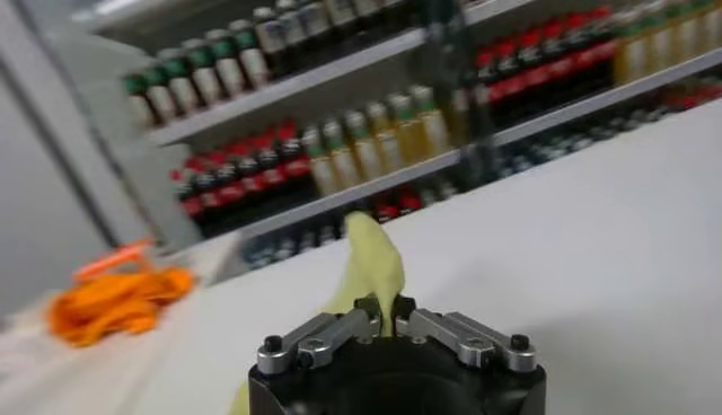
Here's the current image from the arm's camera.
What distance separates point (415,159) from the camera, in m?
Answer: Roughly 1.152 metres.
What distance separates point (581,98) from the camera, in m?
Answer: Roughly 1.116 metres.
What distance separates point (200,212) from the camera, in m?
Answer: Roughly 1.164 metres.
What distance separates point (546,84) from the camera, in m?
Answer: Roughly 1.106 metres.
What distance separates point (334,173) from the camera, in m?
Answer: Roughly 1.149 metres.
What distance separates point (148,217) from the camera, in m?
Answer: Roughly 1.061 metres.
